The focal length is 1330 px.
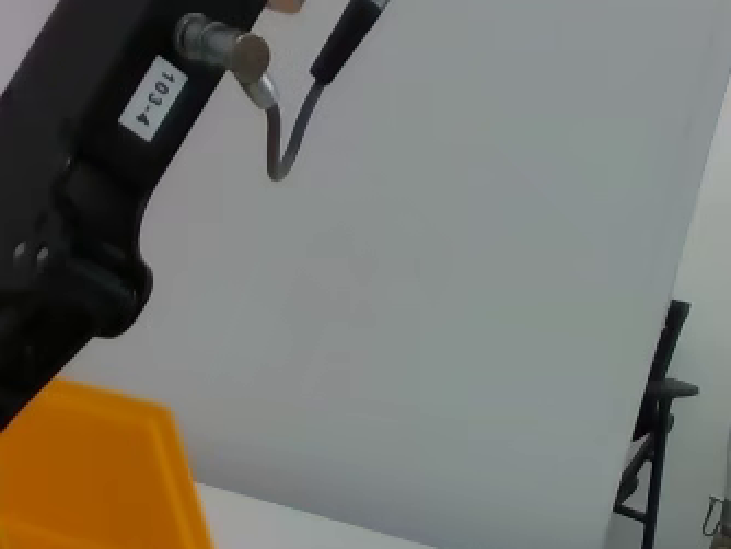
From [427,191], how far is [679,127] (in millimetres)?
164

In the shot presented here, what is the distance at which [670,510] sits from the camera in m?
2.698

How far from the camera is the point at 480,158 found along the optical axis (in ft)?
2.808

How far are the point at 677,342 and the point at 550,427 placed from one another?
6.194 feet

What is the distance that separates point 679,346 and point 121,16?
2.411 meters

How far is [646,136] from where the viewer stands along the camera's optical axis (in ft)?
2.734

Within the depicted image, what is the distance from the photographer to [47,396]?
544 millimetres

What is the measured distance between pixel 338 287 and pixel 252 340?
0.226ft

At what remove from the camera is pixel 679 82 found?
827mm

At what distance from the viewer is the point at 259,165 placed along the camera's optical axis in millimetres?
888

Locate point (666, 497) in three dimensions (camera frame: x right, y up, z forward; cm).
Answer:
(62.1, -46.1, 270.1)

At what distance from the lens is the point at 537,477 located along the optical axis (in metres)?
0.865

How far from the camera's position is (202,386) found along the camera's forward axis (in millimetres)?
907

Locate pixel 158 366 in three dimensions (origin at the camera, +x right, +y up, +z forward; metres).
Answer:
(-0.140, -0.063, 0.913)

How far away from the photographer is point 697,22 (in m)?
0.823

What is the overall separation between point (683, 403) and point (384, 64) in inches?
76.97

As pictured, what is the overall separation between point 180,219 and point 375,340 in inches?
6.01

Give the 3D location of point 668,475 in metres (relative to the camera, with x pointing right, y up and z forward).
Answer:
(0.624, -0.415, 2.697)
